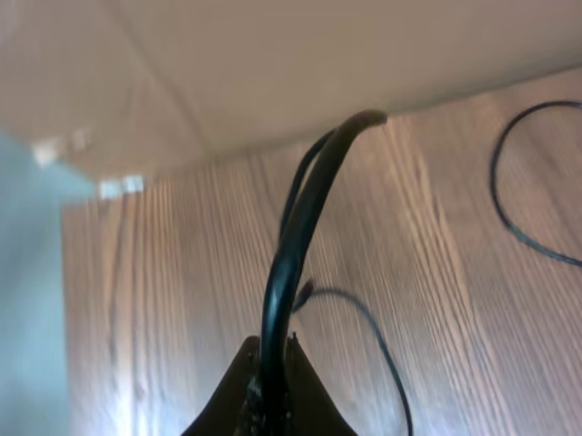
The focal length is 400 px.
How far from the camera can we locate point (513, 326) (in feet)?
1.23

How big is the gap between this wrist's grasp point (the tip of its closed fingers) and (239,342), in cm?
32.5

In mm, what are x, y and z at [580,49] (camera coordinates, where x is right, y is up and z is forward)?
(304, 178, 422)

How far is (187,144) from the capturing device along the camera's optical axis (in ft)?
1.37

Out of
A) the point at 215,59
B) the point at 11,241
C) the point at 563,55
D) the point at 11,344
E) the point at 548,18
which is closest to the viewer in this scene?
the point at 215,59

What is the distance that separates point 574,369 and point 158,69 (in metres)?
0.45

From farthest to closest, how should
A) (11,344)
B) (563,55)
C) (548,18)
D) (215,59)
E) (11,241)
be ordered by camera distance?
(11,241)
(11,344)
(563,55)
(548,18)
(215,59)

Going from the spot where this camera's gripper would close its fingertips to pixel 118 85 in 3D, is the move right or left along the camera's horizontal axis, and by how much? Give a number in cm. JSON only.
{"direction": "left", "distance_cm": 13.6}

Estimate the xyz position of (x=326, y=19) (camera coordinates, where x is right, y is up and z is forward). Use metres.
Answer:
(0.028, 0.153, 0.305)

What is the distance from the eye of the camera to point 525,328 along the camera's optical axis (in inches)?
14.73

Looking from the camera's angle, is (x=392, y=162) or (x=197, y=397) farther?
(x=392, y=162)

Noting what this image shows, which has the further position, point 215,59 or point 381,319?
point 381,319

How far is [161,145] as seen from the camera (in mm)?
410

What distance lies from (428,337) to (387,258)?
85 millimetres

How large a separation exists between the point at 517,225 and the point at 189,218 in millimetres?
347

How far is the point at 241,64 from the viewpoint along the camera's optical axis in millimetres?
328

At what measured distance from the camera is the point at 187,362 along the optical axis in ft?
1.32

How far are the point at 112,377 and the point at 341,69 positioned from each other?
0.39 m

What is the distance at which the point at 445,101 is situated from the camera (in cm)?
45.3

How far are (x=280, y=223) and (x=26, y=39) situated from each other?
0.27m

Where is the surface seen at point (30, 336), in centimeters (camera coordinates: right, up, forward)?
(-84.8, -38.5, 124.2)

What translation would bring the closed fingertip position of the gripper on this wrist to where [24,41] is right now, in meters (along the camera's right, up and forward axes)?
(-0.173, 0.151, 0.159)

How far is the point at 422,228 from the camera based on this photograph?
0.41 meters

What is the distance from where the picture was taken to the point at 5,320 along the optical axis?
4.175ft

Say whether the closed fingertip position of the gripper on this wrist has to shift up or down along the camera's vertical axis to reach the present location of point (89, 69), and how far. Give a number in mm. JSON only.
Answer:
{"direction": "up", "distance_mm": 146}

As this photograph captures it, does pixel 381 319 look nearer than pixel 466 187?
Yes

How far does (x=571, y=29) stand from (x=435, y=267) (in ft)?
0.88
